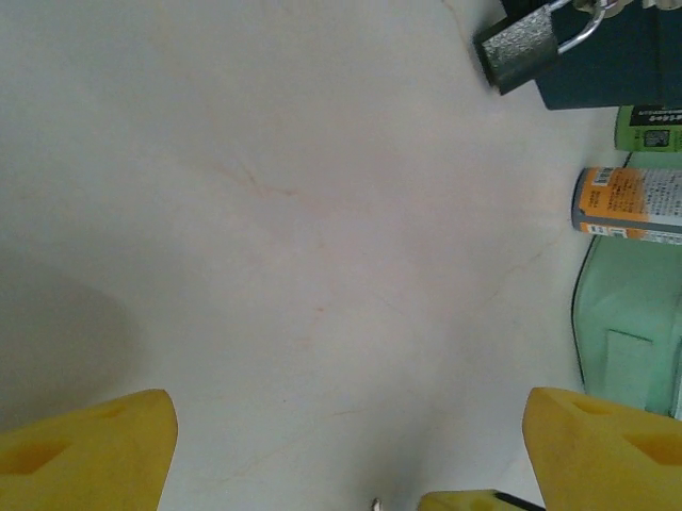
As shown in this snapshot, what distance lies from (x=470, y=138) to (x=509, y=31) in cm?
4.6

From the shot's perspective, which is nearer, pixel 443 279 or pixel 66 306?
pixel 66 306

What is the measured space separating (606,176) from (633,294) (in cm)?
10.5

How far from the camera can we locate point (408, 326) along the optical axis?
18.5cm

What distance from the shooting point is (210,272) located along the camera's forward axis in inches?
4.39

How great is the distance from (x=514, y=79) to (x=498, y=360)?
16.9cm

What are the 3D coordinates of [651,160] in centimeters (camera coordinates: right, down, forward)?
(29.9, -9.1, 39.9)

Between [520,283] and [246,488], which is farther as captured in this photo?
[520,283]

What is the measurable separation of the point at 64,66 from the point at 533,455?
0.126 meters

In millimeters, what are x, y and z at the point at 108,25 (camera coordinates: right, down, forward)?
(-48, -47, 85)

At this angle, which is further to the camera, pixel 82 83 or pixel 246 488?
pixel 246 488

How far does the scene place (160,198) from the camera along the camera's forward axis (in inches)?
3.88

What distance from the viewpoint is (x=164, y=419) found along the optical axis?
0.091 meters

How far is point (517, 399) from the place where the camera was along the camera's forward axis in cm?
31.0

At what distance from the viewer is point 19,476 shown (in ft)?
0.197

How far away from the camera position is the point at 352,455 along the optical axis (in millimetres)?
172

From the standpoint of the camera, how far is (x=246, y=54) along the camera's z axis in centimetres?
10.8

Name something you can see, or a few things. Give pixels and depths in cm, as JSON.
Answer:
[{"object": "padlock", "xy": [520, 48], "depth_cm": 17.7}, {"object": "starry-night box", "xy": [613, 58], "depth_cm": 19.9}]
